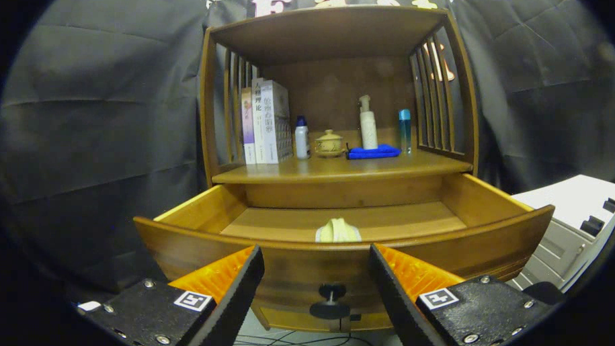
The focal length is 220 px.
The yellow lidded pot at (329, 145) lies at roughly 59.6 centimeters from the camera.
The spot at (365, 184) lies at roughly 47.8 centimeters from the camera.
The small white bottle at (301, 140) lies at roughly 60.3 centimeters from the camera.
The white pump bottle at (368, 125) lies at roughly 60.1 centimeters from the camera.
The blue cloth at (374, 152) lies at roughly 54.0 centimeters from the camera.
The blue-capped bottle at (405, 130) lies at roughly 57.6 centimeters from the camera.
